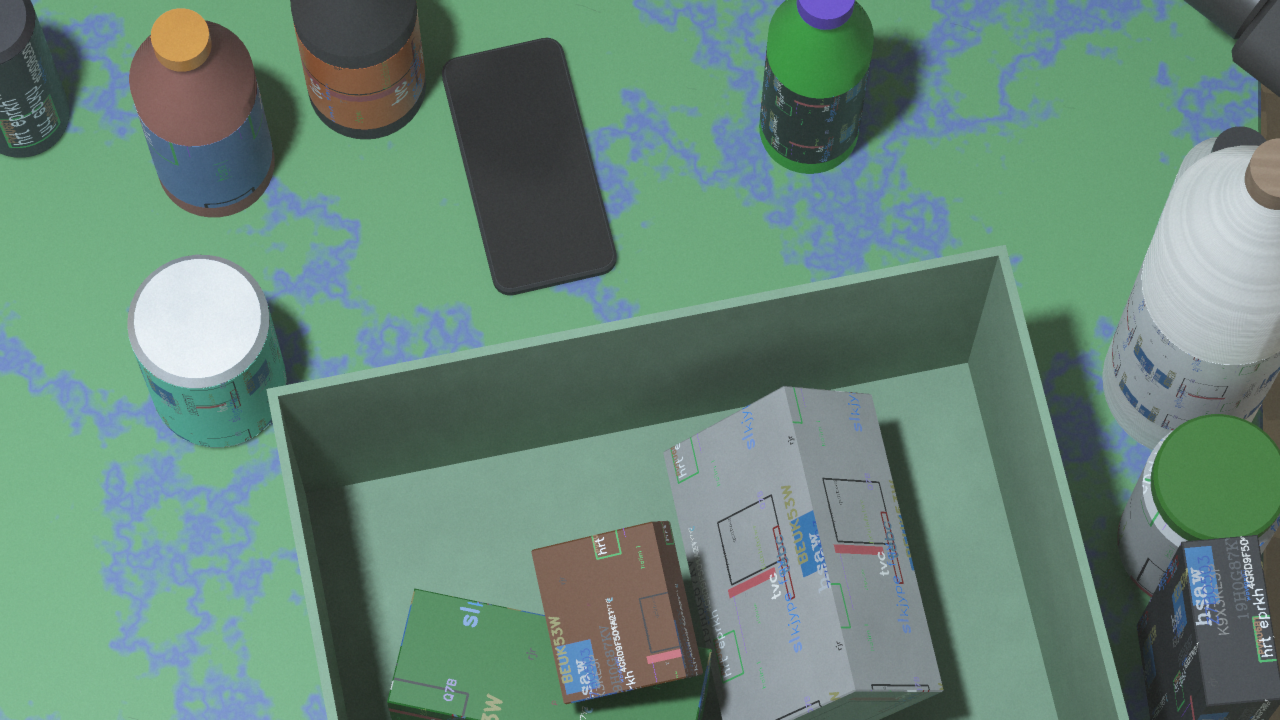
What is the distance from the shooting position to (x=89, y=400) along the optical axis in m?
1.949

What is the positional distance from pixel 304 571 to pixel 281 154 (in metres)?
0.339

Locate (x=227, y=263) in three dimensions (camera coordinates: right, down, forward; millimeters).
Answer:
(-216, -51, 1860)

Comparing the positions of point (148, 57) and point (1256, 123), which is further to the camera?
point (1256, 123)

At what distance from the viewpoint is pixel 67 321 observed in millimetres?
1964

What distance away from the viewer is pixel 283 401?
5.843 ft

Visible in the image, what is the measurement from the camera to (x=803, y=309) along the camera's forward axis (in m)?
1.814

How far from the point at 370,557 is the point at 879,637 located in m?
0.292

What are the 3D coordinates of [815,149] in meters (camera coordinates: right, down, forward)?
(0.097, -0.116, 1.962)

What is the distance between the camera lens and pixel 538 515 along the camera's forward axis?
75.84 inches

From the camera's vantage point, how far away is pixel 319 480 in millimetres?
1913

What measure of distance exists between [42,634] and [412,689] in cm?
23.0

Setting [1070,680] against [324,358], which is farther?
[324,358]

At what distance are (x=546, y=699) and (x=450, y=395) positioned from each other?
16.4 cm

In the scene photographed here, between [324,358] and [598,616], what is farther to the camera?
[324,358]

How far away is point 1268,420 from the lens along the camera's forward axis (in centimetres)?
279.9

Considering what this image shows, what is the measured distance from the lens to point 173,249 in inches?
77.89
